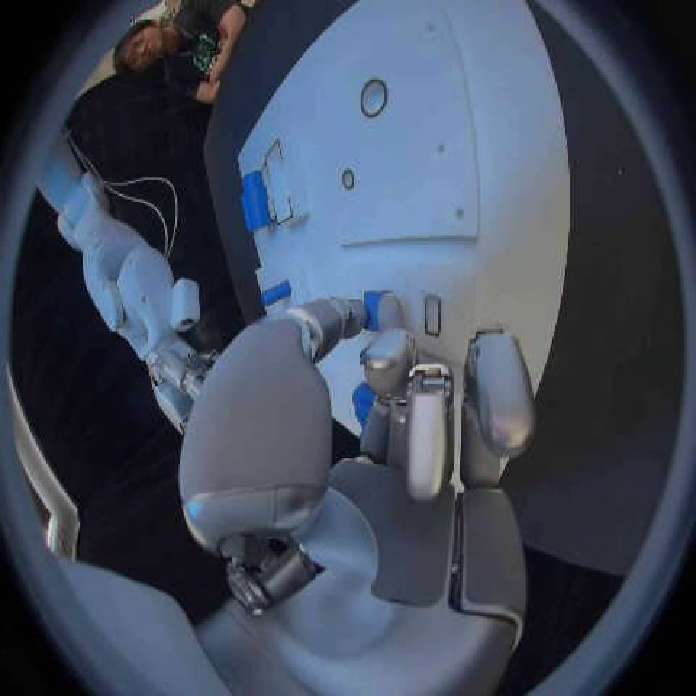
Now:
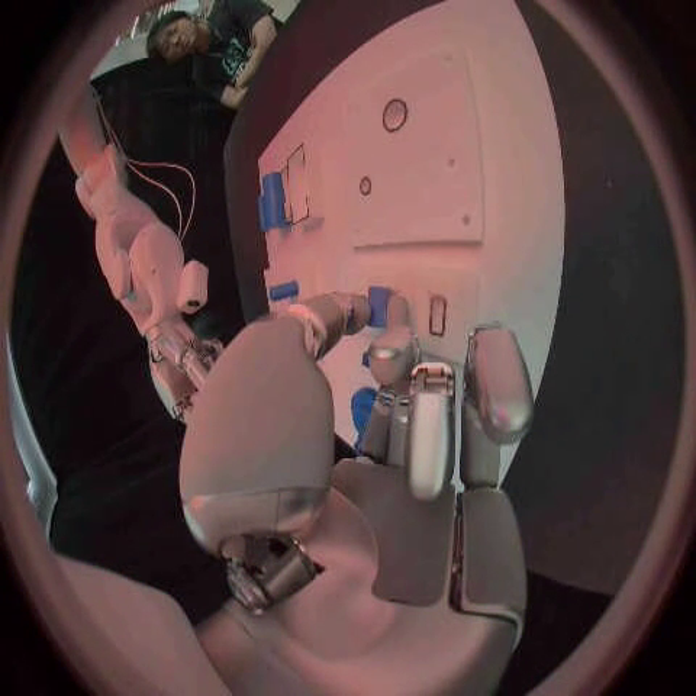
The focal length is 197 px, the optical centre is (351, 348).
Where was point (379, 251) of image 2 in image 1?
[368, 248]
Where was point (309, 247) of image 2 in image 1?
[297, 245]
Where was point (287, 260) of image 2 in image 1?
[277, 260]
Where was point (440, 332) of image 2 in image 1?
[435, 332]
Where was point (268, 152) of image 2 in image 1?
[247, 149]
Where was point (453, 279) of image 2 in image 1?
[447, 277]
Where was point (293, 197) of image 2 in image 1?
[276, 196]
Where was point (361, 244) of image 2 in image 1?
[349, 242]
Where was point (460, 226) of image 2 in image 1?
[453, 221]
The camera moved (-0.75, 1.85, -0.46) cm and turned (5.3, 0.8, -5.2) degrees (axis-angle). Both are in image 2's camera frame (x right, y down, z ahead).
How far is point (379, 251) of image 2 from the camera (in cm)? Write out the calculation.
In image 1: (368, 248)
Lens distortion: too large to triangulate
Depth ≈ 16.4 cm
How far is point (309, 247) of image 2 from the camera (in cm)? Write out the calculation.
In image 1: (297, 245)
Lens distortion: too large to triangulate
Depth ≈ 23.8 cm
